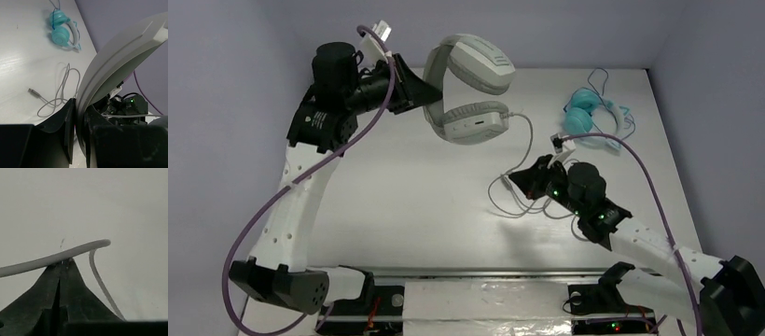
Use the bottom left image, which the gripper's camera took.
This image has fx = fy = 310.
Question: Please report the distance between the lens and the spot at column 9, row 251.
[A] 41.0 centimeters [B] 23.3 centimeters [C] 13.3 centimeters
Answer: [A] 41.0 centimeters

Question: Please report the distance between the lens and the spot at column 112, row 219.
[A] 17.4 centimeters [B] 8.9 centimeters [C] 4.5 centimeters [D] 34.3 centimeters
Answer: [D] 34.3 centimeters

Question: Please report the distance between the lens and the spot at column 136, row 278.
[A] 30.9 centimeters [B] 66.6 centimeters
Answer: [A] 30.9 centimeters

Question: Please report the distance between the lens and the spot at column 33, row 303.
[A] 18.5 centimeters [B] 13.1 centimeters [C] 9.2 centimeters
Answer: [C] 9.2 centimeters

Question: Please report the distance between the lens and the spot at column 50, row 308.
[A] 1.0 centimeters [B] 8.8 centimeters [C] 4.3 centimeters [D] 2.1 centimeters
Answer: [B] 8.8 centimeters

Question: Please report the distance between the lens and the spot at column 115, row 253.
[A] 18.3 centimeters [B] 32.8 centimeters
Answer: [B] 32.8 centimeters

